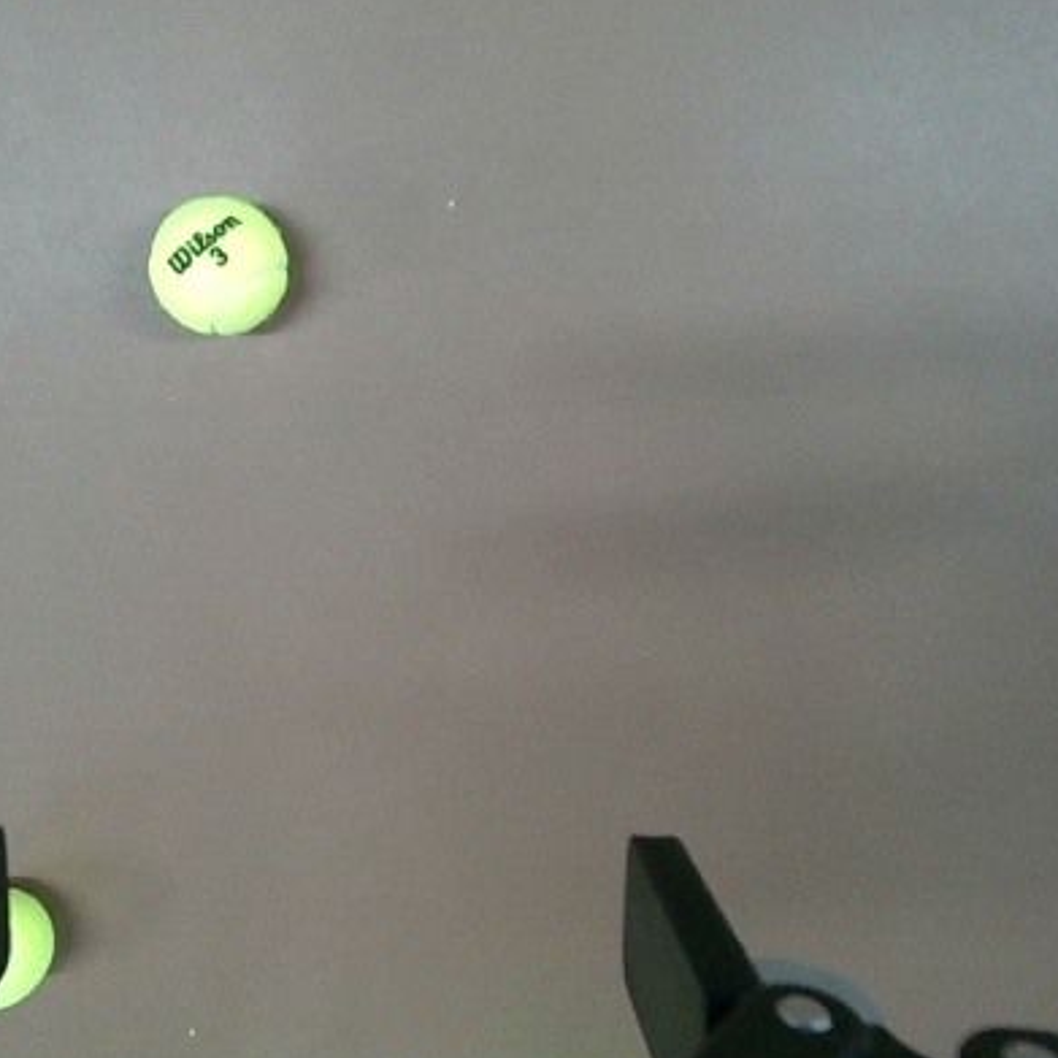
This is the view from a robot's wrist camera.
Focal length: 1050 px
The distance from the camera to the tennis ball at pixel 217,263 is 49.8 cm.
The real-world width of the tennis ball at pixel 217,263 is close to 6.5 cm.
